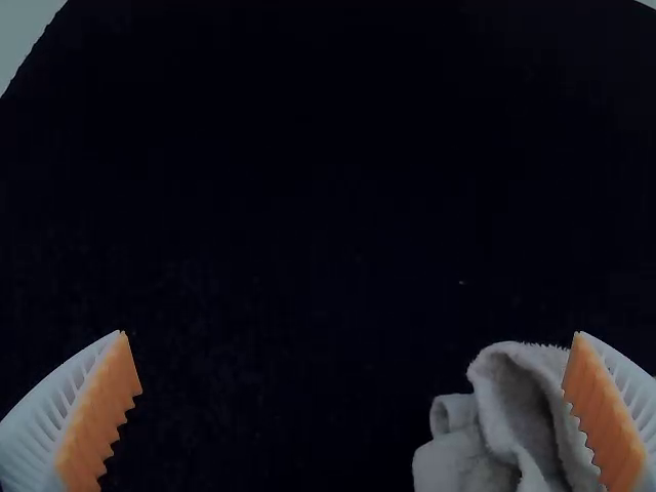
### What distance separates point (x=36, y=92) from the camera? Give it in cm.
32.9 cm

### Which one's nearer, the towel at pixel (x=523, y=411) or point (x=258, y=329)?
the towel at pixel (x=523, y=411)

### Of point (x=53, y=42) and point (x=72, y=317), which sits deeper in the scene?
point (x=53, y=42)

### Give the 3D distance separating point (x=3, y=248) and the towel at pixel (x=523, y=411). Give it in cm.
27.5 cm

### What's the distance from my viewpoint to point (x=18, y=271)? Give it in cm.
25.2 cm

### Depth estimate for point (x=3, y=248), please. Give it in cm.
25.6 cm

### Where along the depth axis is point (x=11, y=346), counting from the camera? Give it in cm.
22.7 cm

